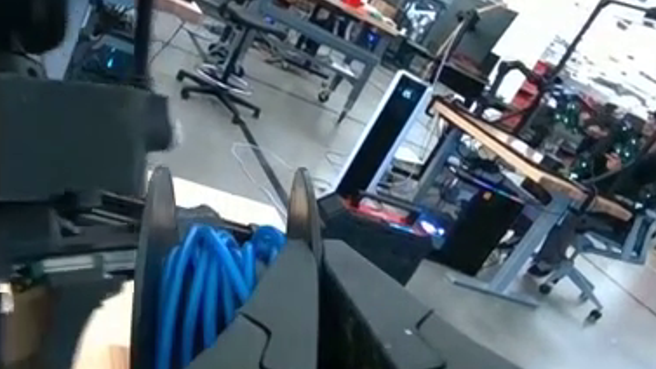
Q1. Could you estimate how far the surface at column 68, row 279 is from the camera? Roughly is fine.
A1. ~18 centimetres

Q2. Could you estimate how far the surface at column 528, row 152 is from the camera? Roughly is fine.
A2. ~341 centimetres

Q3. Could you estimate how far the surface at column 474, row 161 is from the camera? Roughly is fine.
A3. ~367 centimetres

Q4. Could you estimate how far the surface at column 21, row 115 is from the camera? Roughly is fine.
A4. ~14 centimetres

